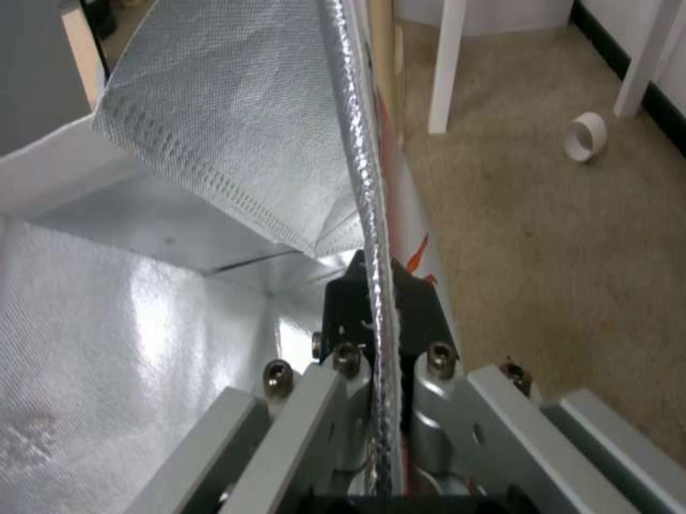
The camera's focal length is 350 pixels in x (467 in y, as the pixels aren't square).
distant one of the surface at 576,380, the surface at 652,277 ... surface at 652,277
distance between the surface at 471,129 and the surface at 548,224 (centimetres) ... 30
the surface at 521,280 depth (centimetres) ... 69
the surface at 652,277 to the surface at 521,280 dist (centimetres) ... 24
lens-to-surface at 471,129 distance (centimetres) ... 95
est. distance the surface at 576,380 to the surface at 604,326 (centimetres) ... 11
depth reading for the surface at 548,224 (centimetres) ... 76
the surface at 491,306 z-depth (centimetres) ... 67
